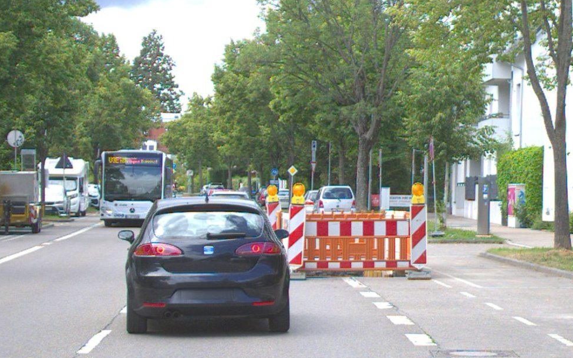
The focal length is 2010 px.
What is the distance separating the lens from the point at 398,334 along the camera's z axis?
2144 centimetres

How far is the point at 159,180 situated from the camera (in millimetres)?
80036

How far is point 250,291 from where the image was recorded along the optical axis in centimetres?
2023

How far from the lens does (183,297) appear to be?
20255 millimetres

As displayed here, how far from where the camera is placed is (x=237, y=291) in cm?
2021

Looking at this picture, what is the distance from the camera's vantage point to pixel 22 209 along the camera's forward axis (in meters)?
65.9

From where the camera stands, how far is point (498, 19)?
4151 centimetres

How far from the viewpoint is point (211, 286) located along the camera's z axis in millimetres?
20238

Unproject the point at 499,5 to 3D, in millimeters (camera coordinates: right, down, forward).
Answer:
(4362, -3523, 41064)

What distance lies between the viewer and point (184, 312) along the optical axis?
787 inches

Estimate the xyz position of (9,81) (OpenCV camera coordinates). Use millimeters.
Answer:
(-9994, -3493, 73135)
